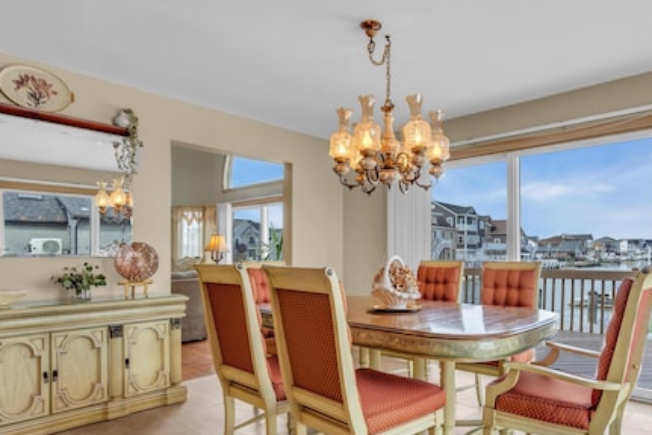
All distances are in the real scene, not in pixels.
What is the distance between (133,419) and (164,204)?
5.60ft

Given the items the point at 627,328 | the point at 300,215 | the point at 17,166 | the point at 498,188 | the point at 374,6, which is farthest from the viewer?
the point at 300,215

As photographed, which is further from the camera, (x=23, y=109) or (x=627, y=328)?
(x=23, y=109)

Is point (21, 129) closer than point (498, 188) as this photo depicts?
Yes

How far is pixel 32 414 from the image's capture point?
9.48ft

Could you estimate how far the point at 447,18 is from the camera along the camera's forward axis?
8.61ft

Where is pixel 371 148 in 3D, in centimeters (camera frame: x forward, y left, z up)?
(254, -26, 38)

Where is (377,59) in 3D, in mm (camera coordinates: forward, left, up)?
(3206, -371, 1086)

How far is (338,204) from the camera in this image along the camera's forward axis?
5448 mm

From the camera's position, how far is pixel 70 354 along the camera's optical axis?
10.1 ft

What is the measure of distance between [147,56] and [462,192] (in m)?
3.01

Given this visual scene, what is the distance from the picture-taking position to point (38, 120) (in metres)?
3.47

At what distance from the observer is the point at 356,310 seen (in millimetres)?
2532

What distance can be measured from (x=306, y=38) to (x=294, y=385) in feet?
6.88

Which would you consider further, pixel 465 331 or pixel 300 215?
pixel 300 215

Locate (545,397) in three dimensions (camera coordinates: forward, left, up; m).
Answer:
(1.80, -0.93, -0.77)

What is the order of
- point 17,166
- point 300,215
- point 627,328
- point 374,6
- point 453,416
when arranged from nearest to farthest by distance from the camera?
1. point 627,328
2. point 453,416
3. point 374,6
4. point 17,166
5. point 300,215

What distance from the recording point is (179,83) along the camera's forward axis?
3818 millimetres

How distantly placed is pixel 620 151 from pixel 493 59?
136cm

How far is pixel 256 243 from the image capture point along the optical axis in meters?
8.17

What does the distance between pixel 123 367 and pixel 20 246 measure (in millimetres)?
1086

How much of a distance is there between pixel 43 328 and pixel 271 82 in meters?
2.32

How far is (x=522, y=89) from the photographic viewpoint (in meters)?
3.67
